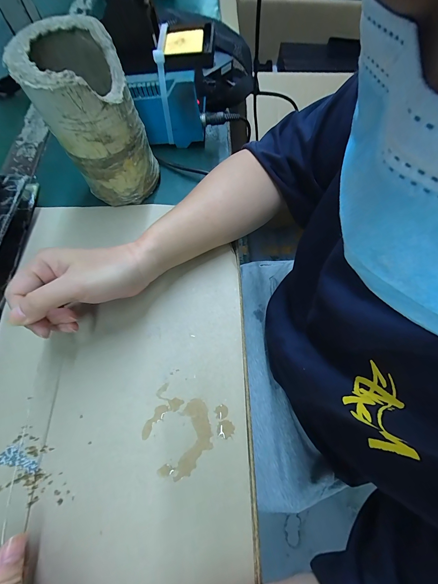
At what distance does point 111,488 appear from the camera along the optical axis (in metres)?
0.23

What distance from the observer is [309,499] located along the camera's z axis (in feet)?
1.27

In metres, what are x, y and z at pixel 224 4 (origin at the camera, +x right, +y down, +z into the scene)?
(0.017, -0.926, 0.829)

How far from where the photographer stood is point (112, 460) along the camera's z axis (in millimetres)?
237

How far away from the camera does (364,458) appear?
0.22 m

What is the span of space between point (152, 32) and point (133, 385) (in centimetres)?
44.9

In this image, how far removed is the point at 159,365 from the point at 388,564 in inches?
9.12

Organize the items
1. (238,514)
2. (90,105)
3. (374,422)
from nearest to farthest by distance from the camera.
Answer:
(374,422)
(238,514)
(90,105)

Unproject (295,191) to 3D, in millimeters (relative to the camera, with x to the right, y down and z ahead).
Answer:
(91, -119, 300)

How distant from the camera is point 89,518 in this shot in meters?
0.22

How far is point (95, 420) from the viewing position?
25.0cm

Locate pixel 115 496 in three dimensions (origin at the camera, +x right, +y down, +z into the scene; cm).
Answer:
(-9.3, 18.3, 22.6)

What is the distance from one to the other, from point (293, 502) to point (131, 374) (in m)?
0.34

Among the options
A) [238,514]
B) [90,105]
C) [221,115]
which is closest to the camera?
[238,514]

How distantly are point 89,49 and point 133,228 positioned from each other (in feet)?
0.62

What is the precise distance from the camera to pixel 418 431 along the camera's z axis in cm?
17.0

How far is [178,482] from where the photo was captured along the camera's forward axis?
23.0cm

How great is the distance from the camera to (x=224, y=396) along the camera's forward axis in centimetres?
25.7

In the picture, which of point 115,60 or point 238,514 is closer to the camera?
point 238,514

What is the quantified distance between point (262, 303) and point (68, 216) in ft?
1.20

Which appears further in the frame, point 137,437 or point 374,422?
point 137,437

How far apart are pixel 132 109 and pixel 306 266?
276 mm
